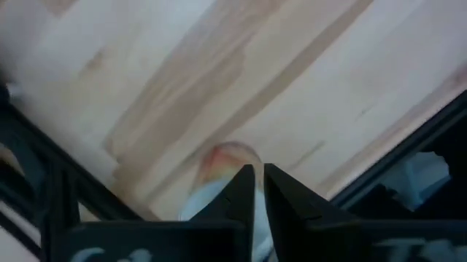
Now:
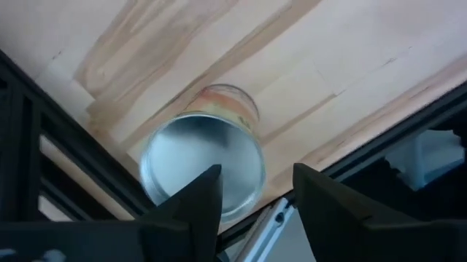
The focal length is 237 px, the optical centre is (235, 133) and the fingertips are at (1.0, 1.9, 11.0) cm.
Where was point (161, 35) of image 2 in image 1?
[176, 107]
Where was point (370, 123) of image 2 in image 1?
[356, 162]
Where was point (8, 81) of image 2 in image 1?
[49, 157]
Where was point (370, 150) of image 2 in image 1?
[365, 181]
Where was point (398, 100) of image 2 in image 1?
[374, 144]
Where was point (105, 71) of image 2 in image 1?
[128, 139]
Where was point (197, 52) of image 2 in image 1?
[207, 117]
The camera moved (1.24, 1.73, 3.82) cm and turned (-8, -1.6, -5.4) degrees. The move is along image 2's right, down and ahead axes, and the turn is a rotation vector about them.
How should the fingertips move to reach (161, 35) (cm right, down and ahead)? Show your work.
In image 1: (176, 107)
Lens distortion: small
With the camera's turn undone = (176, 107) rotated by (8, 1.6, 5.4) degrees = (186, 68)
Shift in y = 68 - 35 = 33 px
Pixels from centre = 68 - 133 = -65 px
Depth = (focal length * move down - pixels from centre * move ahead) / shift = (237 * 1.73 - (-65) * 3.82) / 33 = (410.01 - (-248.3)) / 33 = 658.31 / 33 = 19.9 cm
Right of the camera = (x - centre x) * depth / focal length = (161 - 235) * 19.9 / 237 = -6.2 cm
Down from the camera = (y - centre y) * depth / focal length = (35 - 133) * 19.9 / 237 = -8.2 cm
From the fingertips = (right, down, depth) - fingertips = (-6.2, -8.2, 19.9) - (1.0, 1.9, 11.0) = (-7.2, -10.1, 8.9) cm
Between the fingers? no
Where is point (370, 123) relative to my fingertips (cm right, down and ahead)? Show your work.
In image 1: (356, 162)
Lens distortion: small
With the camera's turn undone = (356, 162) rotated by (8, 1.6, 5.4) degrees = (361, 141)
Shift in y = 141 - 123 = 18 px
Pixels from centre = 141 - 133 = 8 px
Depth = (focal length * move down - pixels from centre * move ahead) / shift = (237 * 1.73 - 8 * 3.82) / 18 = (410.01 - 30.56) / 18 = 379.45 / 18 = 21.1 cm
Right of the camera = (x - centre x) * depth / focal length = (370 - 235) * 21.1 / 237 = 12.0 cm
Down from the camera = (y - centre y) * depth / focal length = (123 - 133) * 21.1 / 237 = -0.9 cm
From the fingertips = (right, down, depth) - fingertips = (12.0, -0.9, 21.1) - (1.0, 1.9, 11.0) = (11.0, -2.8, 10.1) cm
Between the fingers? no
